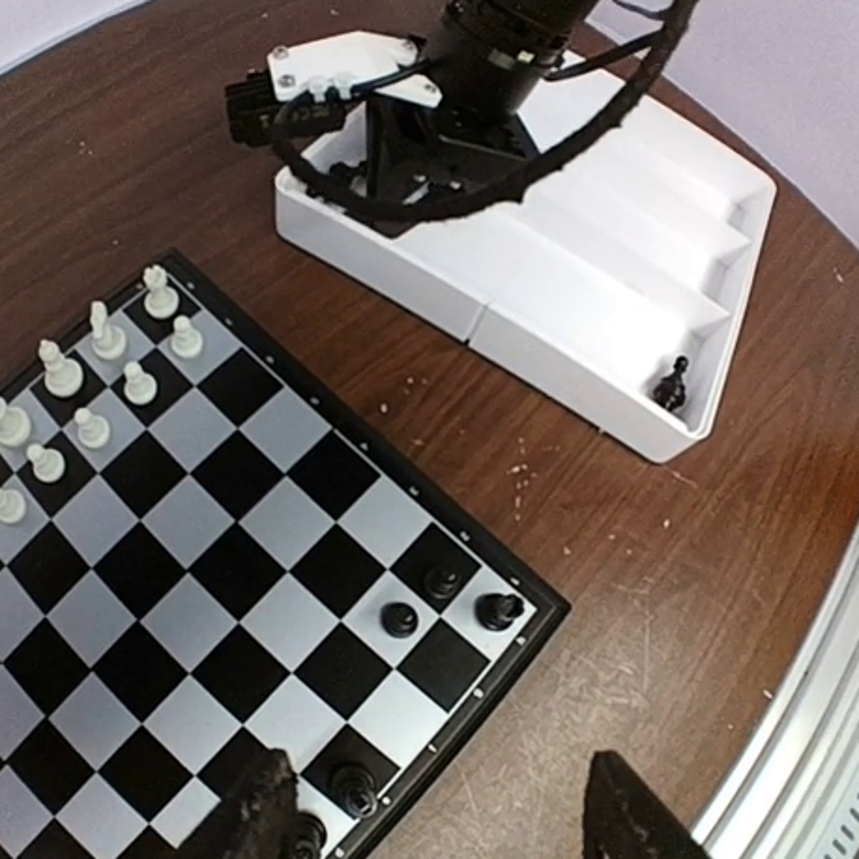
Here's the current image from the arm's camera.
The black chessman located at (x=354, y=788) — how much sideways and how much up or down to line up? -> 3.6 cm to the left; 13.7 cm down.
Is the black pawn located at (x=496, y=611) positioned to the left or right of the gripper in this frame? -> Right.
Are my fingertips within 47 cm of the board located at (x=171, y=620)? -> Yes.
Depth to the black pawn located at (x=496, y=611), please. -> 26.7 cm.
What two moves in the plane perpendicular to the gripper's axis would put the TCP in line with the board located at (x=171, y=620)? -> 11.7 cm to the left; 8.1 cm down.
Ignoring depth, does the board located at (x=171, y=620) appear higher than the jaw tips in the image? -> Yes.
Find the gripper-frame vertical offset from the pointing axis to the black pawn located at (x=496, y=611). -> 8.4 cm down.
